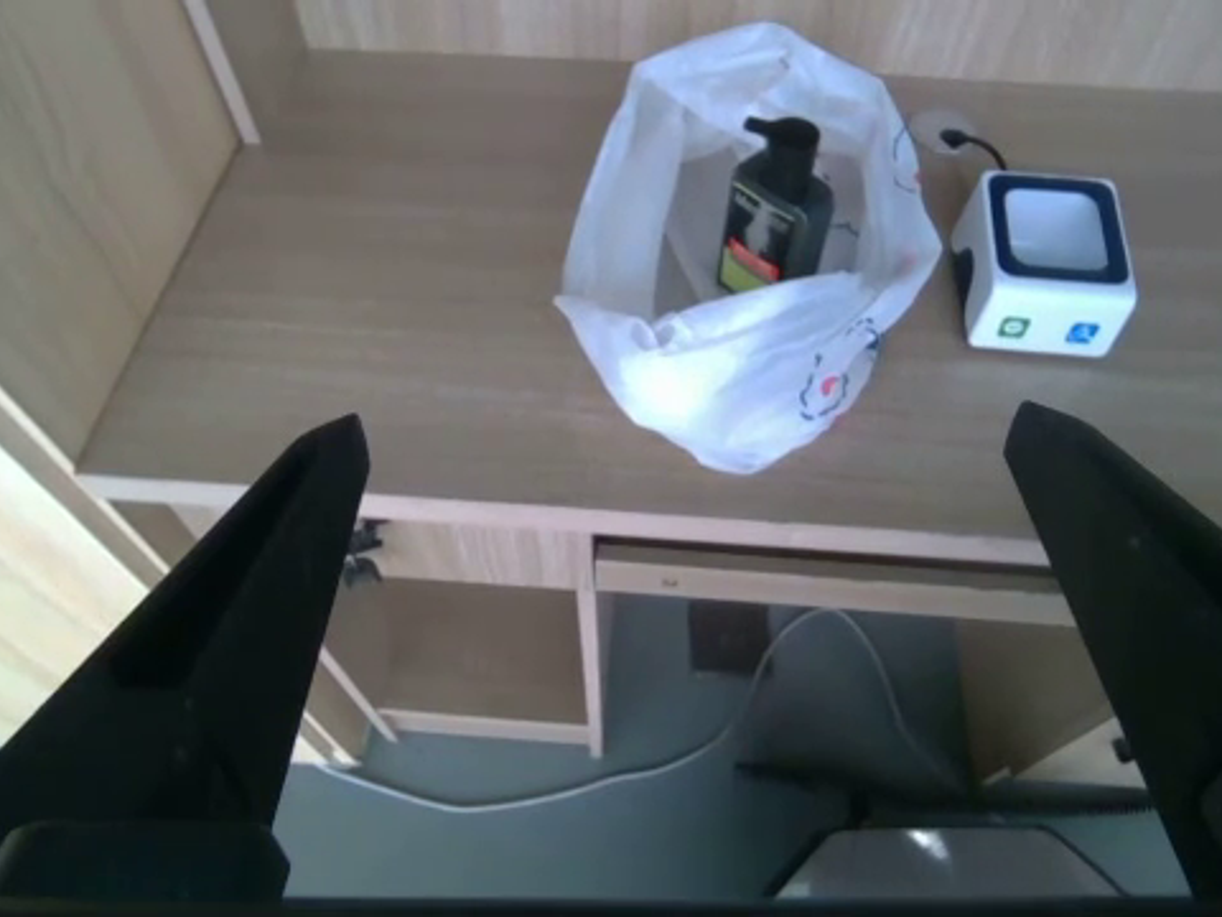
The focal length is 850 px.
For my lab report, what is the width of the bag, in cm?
21.4 cm

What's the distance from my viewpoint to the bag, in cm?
43.4 cm

